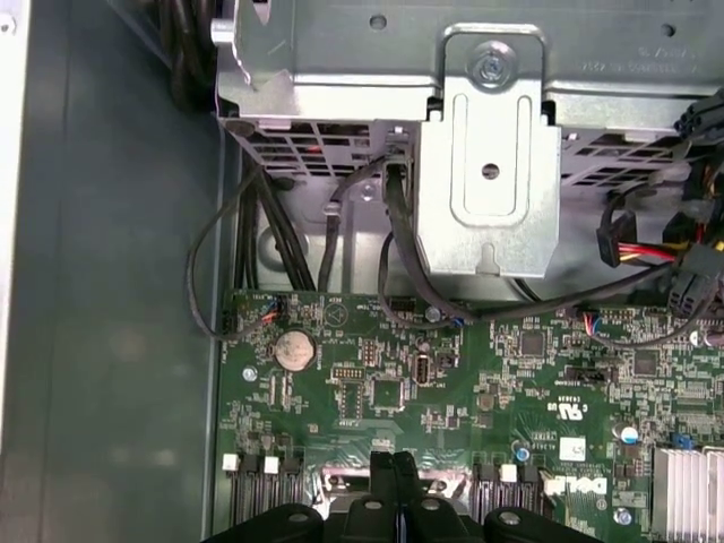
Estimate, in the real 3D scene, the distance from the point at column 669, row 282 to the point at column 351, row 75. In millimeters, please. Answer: Between the point at column 669, row 282 and the point at column 351, row 75, the distance is 130 mm.
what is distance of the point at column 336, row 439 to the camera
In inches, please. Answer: The point at column 336, row 439 appears at a camera distance of 9.1 in.
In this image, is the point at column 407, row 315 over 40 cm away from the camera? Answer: no
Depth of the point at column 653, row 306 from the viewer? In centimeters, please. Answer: The z-distance from the camera to the point at column 653, row 306 is 23.2 cm.
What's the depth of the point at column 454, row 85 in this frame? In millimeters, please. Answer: Along the camera's viewing axis, the point at column 454, row 85 is 154 mm out.
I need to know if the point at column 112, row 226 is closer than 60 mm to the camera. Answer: no
